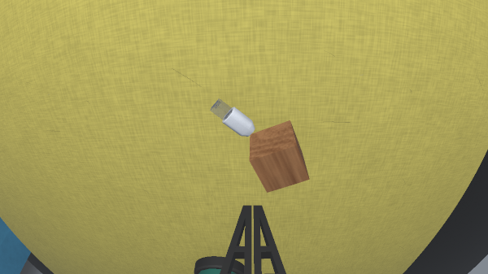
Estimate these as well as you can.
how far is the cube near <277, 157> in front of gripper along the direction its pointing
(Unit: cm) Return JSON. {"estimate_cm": 7}
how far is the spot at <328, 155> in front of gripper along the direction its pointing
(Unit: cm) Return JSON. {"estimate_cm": 11}
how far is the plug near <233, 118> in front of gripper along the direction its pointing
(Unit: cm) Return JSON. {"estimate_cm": 10}
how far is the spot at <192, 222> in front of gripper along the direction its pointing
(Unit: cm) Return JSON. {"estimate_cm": 11}
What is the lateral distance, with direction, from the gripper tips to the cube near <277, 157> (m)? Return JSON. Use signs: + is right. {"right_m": 0.02}
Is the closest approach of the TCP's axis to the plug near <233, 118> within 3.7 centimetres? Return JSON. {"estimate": true}
